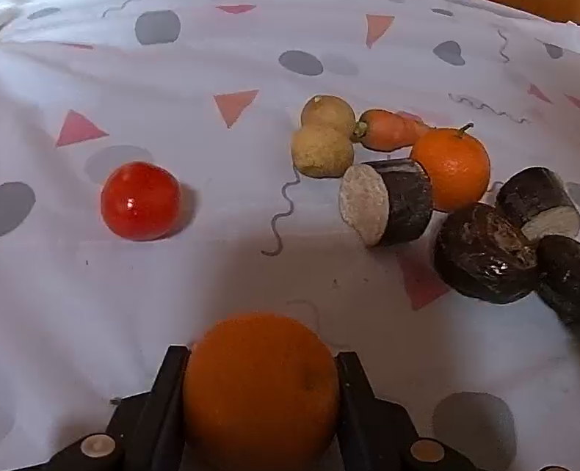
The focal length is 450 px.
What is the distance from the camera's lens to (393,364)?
13.3 cm

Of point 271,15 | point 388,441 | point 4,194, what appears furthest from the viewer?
point 271,15

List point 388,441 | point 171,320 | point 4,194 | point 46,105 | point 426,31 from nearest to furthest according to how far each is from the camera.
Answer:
point 388,441, point 171,320, point 4,194, point 46,105, point 426,31

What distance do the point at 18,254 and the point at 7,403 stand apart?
5.6cm

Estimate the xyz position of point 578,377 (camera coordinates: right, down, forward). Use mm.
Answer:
(109, 52, 137)

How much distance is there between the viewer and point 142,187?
0.142 m

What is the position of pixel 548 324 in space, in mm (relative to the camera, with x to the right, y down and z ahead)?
(103, 34, 155)

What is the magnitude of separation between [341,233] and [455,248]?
44 millimetres

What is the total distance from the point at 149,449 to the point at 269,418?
0.025 meters

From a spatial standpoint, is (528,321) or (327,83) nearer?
(528,321)

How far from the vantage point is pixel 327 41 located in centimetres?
30.5

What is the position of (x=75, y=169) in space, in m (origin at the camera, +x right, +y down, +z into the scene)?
(-0.089, -0.028, 0.171)

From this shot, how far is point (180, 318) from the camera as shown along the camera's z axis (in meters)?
0.131

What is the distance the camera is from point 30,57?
217mm

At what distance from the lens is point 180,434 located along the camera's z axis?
0.092 m

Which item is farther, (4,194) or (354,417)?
(4,194)

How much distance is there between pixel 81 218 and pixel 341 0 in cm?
33.9

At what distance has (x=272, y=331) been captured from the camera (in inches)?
3.89

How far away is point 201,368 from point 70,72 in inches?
7.95

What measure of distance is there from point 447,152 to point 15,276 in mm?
171

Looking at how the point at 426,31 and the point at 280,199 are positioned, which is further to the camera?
the point at 426,31

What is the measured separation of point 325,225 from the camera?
0.174 metres

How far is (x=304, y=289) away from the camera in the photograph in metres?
0.149
